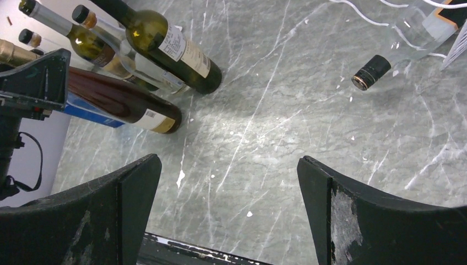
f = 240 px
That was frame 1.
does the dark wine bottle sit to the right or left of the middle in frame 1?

Left.

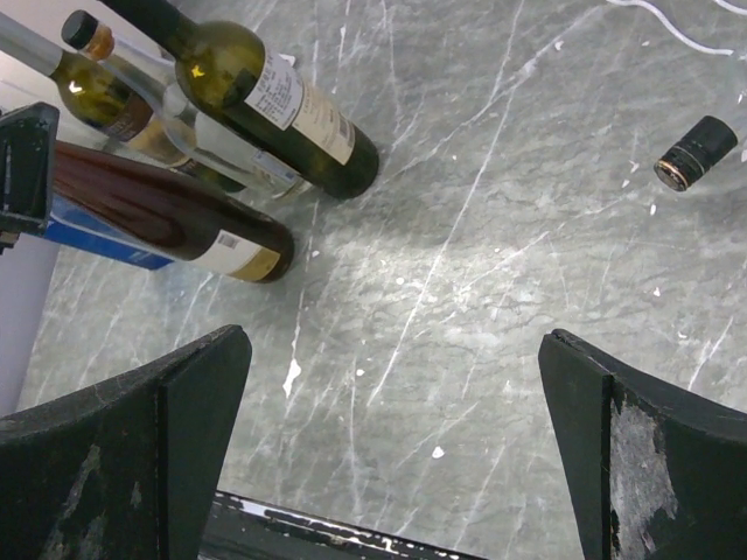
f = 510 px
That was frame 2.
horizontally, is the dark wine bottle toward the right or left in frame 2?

Left.

